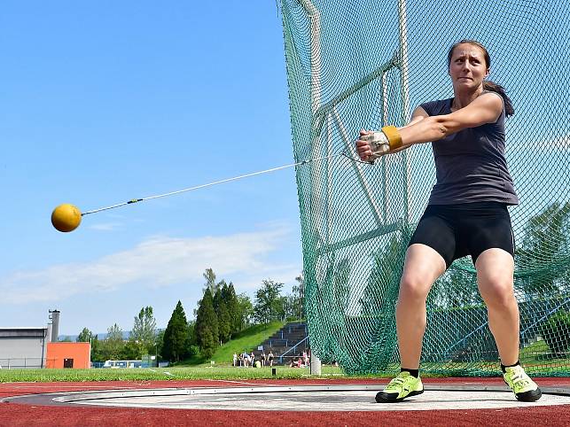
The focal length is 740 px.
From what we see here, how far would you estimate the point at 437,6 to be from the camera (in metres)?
7.52

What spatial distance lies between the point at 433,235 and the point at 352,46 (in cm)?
550

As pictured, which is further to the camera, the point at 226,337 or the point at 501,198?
the point at 226,337

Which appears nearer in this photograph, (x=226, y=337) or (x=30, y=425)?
(x=30, y=425)

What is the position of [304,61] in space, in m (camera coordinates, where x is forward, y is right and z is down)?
(9.75, 0.26, -1.99)

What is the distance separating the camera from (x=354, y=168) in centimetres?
843

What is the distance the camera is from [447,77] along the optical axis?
726cm

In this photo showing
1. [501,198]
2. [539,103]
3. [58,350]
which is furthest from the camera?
[58,350]

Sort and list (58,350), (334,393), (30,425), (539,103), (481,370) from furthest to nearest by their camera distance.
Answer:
(58,350) > (481,370) > (539,103) > (334,393) > (30,425)

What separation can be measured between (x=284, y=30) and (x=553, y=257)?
16.9 ft

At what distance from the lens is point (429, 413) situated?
9.75ft

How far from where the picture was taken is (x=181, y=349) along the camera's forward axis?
203ft

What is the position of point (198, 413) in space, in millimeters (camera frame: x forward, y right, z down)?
(3228, -375, 863)

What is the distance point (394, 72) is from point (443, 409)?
17.3 feet

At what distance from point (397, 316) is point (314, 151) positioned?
5907 millimetres

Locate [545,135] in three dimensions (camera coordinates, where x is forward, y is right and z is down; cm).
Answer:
(684, 242, -73)

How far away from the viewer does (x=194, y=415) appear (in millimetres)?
3152

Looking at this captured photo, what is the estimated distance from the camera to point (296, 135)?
9876mm

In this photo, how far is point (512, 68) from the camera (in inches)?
278

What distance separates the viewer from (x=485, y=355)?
8262 millimetres

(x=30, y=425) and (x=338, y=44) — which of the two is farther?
(x=338, y=44)

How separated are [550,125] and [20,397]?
5014mm

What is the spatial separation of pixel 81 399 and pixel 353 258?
13.9ft
